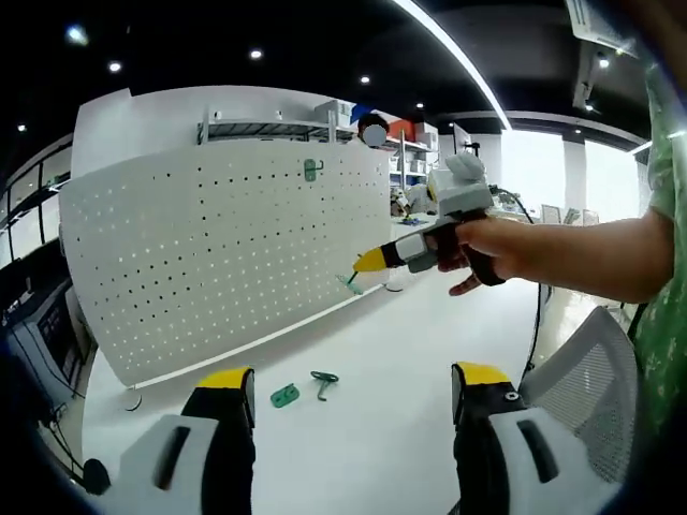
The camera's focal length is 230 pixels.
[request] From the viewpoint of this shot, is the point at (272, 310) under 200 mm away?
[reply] no
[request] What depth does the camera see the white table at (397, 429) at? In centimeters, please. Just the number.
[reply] 22.9
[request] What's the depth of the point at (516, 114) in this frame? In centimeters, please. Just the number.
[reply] 294.5
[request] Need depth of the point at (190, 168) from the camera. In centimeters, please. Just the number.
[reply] 25.7
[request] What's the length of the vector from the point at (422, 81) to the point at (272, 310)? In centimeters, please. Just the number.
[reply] 415.9
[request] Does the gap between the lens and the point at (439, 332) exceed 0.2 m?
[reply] yes
